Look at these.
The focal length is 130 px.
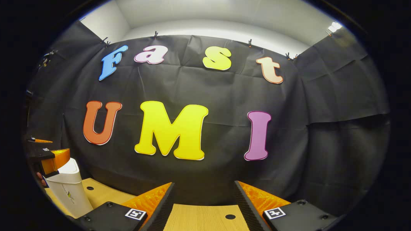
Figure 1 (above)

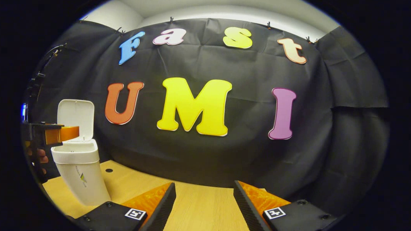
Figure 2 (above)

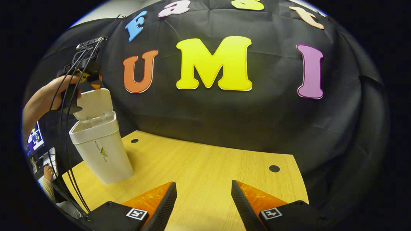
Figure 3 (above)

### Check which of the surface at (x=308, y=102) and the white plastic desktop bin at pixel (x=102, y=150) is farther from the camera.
The surface at (x=308, y=102).

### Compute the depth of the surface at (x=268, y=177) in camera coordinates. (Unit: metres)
0.391 metres.

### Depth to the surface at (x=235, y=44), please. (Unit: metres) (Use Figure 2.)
0.621 metres.

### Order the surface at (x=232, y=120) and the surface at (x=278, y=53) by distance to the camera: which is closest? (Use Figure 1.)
The surface at (x=232, y=120).

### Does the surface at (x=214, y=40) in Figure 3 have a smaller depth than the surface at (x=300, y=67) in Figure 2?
Yes.

